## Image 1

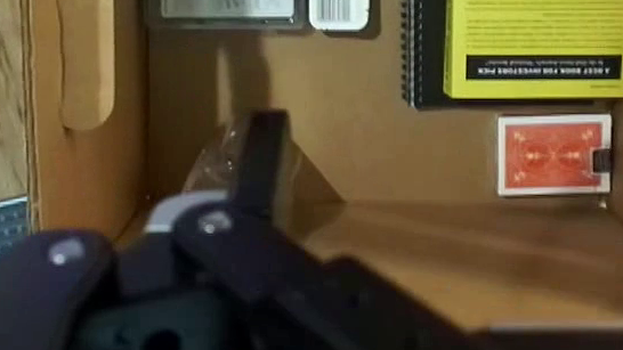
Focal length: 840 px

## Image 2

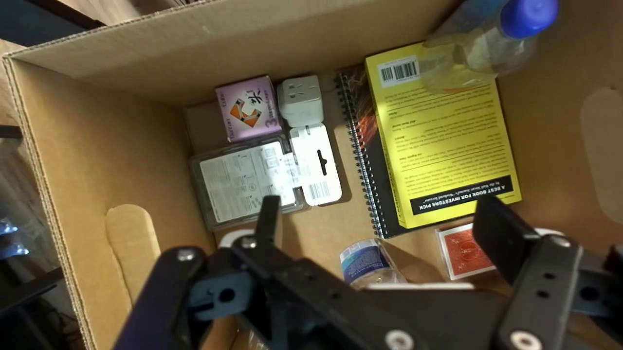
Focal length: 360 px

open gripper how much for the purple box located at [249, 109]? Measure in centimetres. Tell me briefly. About 6.2cm, judging by the image.
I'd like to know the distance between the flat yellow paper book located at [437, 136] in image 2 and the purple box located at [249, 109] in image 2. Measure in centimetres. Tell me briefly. Roughly 21.7cm.
